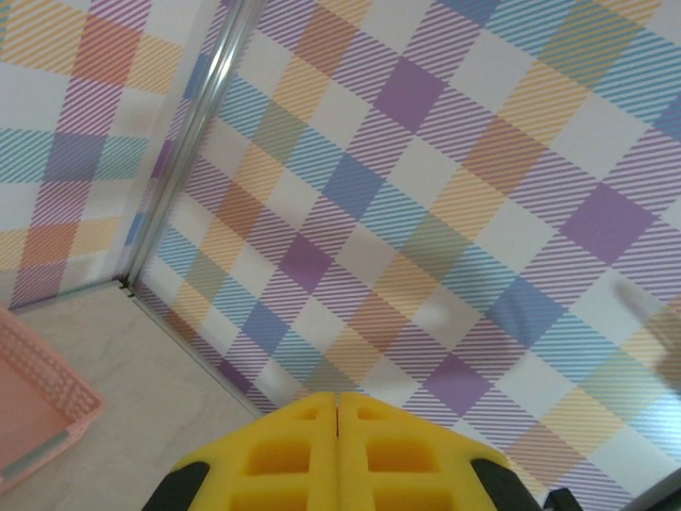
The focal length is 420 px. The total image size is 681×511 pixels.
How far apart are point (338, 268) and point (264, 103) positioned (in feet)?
1.099

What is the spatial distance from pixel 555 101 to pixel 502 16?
0.470 feet

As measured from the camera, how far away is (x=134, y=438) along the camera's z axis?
2.173 feet

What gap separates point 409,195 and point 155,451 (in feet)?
1.916

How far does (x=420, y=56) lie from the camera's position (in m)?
0.646

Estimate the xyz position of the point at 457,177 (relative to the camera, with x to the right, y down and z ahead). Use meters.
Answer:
(0.194, -0.126, 0.661)

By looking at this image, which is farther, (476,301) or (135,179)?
(135,179)

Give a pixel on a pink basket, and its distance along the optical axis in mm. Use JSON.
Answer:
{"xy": [32, 427], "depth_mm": 594}

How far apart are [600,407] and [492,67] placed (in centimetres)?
54.6

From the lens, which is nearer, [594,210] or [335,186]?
[594,210]

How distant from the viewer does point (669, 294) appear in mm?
580

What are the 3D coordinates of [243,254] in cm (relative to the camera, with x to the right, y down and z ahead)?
(-18.7, -0.4, 85.7)

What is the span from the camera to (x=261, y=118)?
78.0 cm

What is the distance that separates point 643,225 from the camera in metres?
0.576

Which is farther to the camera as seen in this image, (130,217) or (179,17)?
(130,217)

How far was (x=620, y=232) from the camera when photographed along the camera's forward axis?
58.8 cm

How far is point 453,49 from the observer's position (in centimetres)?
62.4

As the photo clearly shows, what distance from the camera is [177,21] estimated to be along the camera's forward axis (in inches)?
25.94
